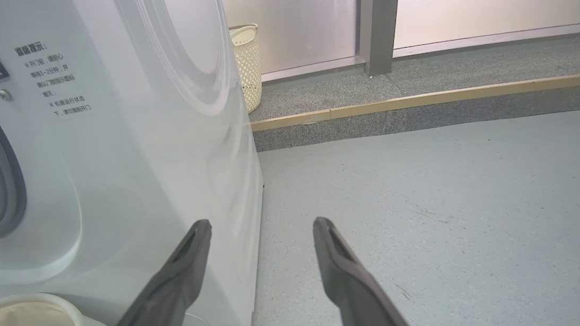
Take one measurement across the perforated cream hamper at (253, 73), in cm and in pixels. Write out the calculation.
Real size ~ 25.5 cm
Edge pixels: (243, 25), (260, 103)
Size in the image = sqrt((260 - 243)**2 + (103 - 25)**2) = 80 px
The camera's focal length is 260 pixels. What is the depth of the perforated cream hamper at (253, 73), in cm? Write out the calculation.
Distance = focal length * real size / size in the image = 260 * 25.5 / 80 = 82.9 cm
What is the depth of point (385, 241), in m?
0.574
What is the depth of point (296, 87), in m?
1.082
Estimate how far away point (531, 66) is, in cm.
82.2
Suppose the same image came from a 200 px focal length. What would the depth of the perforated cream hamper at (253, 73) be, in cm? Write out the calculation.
Distance = focal length * real size / size in the image = 200 * 25.5 / 80 = 63.8 cm
